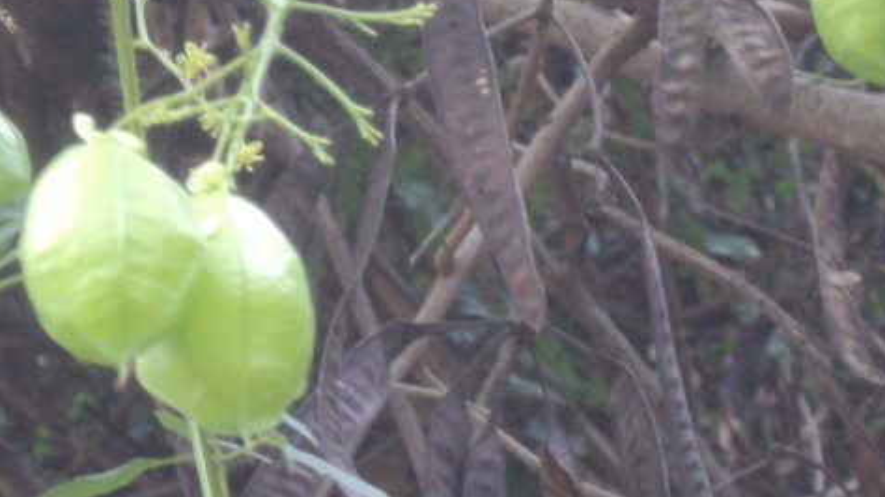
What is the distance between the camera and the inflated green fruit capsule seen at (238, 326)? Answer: 453 millimetres
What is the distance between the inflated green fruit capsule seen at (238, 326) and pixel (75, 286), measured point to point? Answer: 30 millimetres
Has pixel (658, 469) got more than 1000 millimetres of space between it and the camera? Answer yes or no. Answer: no
